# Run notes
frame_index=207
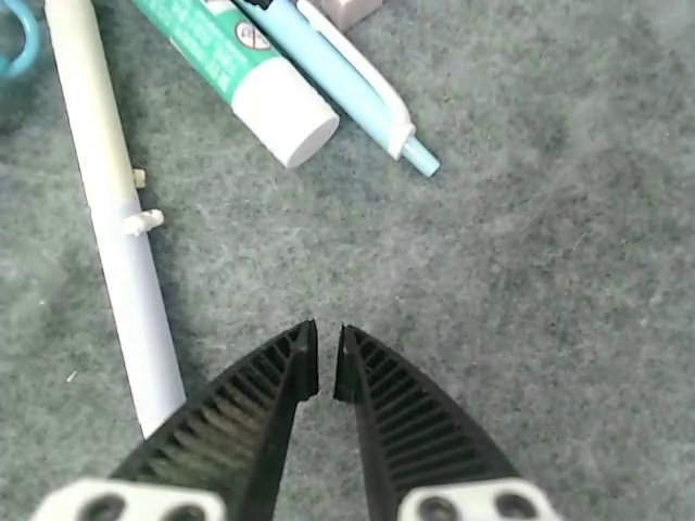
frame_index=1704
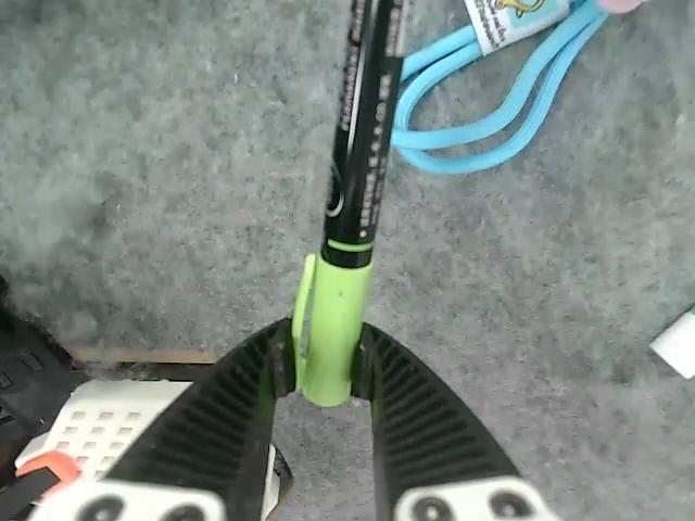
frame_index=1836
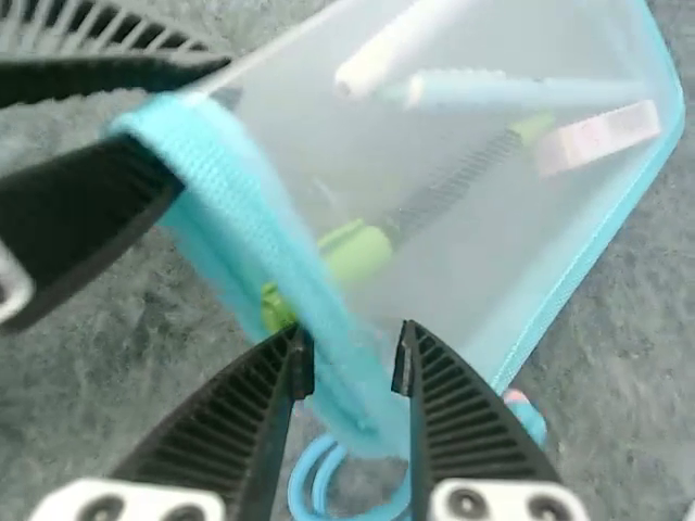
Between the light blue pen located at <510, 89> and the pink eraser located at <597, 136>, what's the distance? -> The estimated distance from the pink eraser located at <597, 136> to the light blue pen located at <510, 89> is 0.049 meters.
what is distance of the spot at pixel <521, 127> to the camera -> Looking through the camera, the spot at pixel <521, 127> is about 0.205 meters away.
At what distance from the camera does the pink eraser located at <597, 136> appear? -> Relative to the camera, the pink eraser located at <597, 136> sits at a depth of 0.218 meters.
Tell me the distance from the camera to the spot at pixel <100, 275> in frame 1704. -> Judging by eye, the spot at pixel <100, 275> in frame 1704 is 0.198 meters from the camera.
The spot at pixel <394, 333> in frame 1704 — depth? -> Along the camera's viewing axis, the spot at pixel <394, 333> in frame 1704 is 0.213 meters out.
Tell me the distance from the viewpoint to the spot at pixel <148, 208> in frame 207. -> Measured from the camera, the spot at pixel <148, 208> in frame 207 is 0.142 meters away.
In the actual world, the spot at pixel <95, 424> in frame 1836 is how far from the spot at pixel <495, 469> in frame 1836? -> The estimated distance from the spot at pixel <495, 469> in frame 1836 to the spot at pixel <95, 424> in frame 1836 is 0.161 meters.
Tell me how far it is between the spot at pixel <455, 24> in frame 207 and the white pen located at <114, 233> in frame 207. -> distance from the spot at pixel <455, 24> in frame 207 to the white pen located at <114, 233> in frame 207 is roughly 0.118 meters
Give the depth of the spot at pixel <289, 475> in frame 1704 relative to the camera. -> The picture puts the spot at pixel <289, 475> in frame 1704 at a depth of 0.232 meters.
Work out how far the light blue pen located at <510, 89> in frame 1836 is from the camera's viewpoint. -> Seen from the camera, the light blue pen located at <510, 89> in frame 1836 lies at a depth of 0.202 meters.
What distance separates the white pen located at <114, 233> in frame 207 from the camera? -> Judging by eye, the white pen located at <114, 233> in frame 207 is 0.136 meters from the camera.
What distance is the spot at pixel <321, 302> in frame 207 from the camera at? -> The camera's distance to the spot at pixel <321, 302> in frame 207 comes out to 0.141 meters.
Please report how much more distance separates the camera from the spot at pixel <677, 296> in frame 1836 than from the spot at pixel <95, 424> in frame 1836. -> Depth-wise, the spot at pixel <677, 296> in frame 1836 exceeds the spot at pixel <95, 424> in frame 1836 by 0.044 meters.
